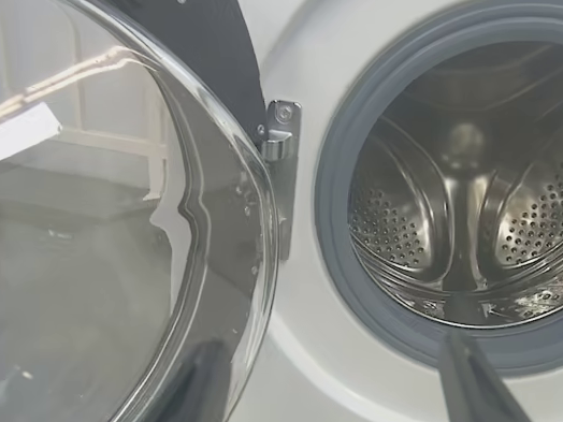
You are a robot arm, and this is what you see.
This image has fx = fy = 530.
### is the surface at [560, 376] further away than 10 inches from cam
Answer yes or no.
yes

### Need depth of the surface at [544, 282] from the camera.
18.4 inches

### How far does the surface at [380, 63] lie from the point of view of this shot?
16.0 inches

